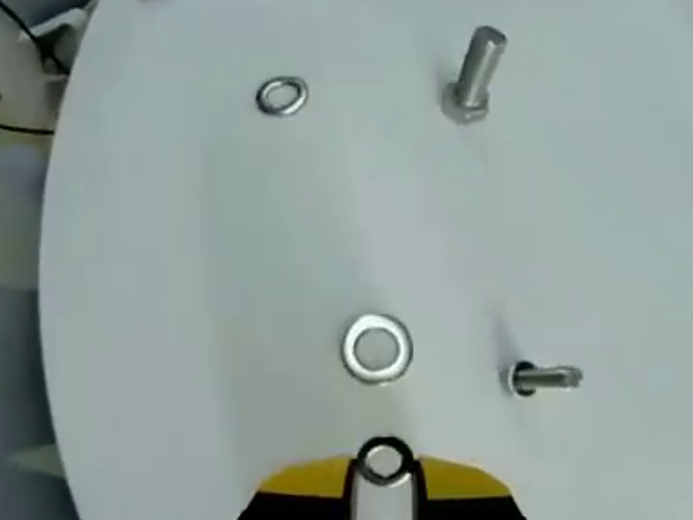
Q1. Can you tell whether the small washer at (369, 322) is broader than 0.016 m? (Y/N)
A1. Y

